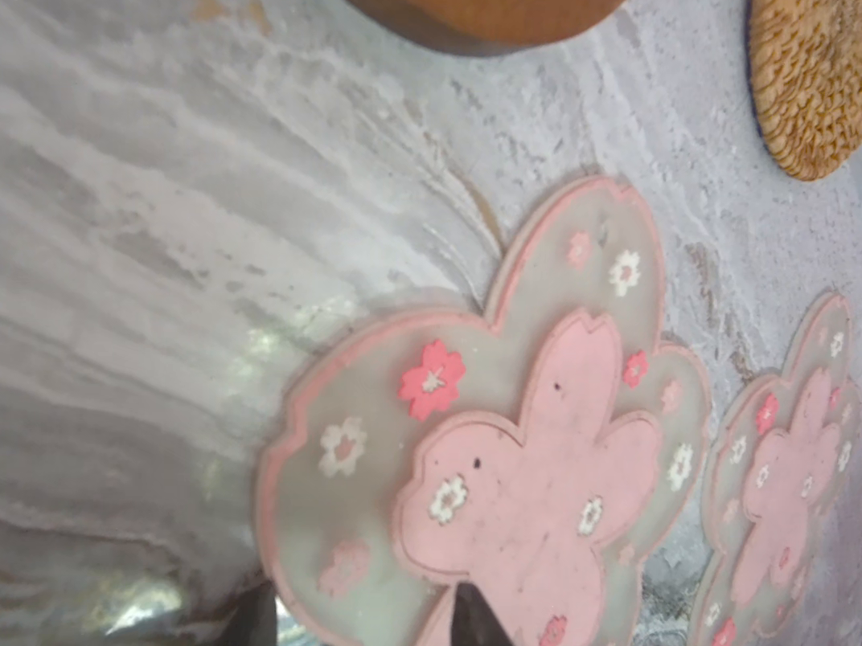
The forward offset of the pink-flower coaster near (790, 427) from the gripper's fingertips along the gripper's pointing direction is 11.2 centimeters.
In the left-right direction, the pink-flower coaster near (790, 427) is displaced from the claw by 17.6 centimeters to the right.
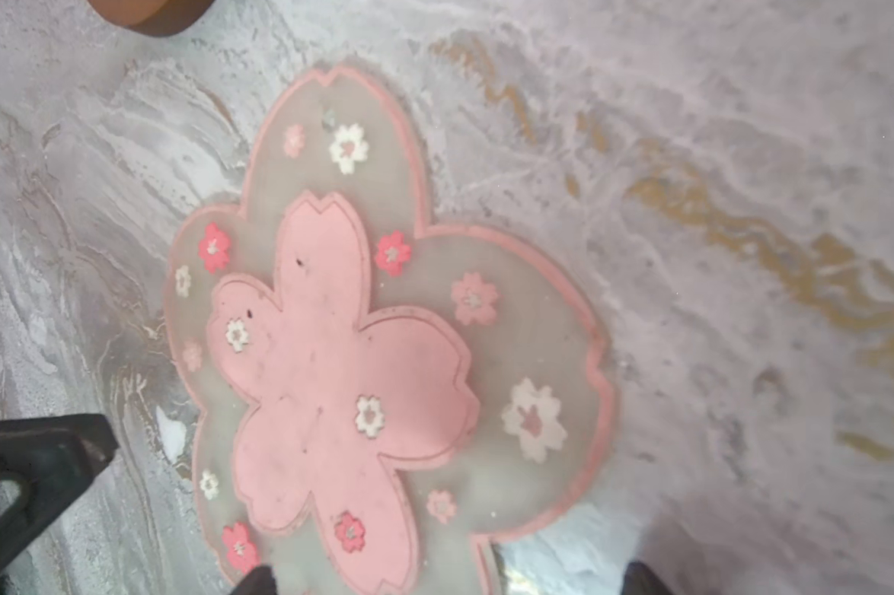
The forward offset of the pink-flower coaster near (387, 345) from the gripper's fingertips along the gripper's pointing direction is 4.7 centimeters.
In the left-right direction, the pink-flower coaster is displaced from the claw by 1.2 centimeters to the left.
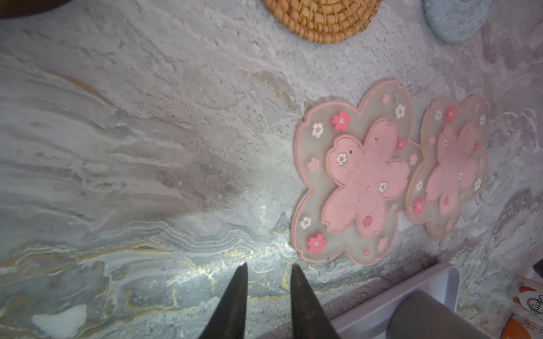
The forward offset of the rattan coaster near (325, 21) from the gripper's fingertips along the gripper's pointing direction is 8.4 centimeters.
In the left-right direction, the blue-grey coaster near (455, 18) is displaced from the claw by 16.1 centimeters to the right.
